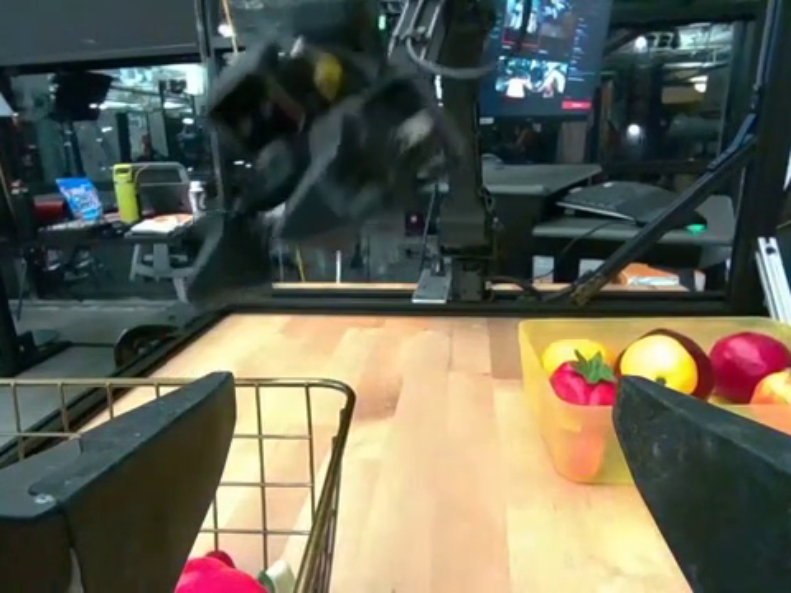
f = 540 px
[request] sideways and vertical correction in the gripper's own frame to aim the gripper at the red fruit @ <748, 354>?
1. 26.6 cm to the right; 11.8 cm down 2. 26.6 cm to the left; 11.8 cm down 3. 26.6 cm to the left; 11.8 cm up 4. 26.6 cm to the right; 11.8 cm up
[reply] 1.
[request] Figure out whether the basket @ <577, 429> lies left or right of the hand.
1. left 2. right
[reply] 2.
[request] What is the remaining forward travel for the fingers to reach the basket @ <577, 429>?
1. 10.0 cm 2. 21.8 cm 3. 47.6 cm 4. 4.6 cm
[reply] 2.
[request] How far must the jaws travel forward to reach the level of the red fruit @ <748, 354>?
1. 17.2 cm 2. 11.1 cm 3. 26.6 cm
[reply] 3.
